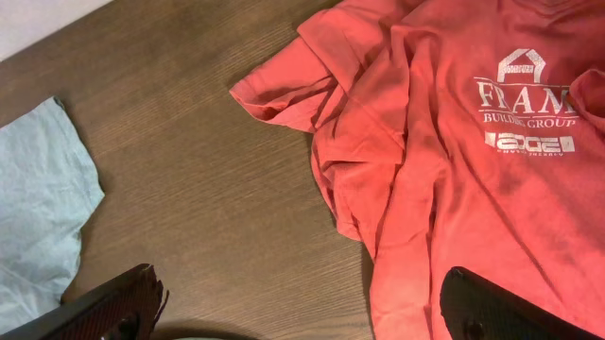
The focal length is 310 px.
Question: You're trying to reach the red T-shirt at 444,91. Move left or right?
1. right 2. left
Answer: 1. right

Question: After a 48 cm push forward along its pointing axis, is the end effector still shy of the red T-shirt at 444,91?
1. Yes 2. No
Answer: 2. No

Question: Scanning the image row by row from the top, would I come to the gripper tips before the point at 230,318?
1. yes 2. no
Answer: 1. yes

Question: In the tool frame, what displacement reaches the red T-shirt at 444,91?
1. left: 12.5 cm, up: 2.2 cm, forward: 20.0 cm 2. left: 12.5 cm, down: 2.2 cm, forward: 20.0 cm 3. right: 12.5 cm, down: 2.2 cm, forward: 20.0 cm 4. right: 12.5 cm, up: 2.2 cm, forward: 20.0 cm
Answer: 4. right: 12.5 cm, up: 2.2 cm, forward: 20.0 cm

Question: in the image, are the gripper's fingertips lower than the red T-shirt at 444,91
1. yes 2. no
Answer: 1. yes

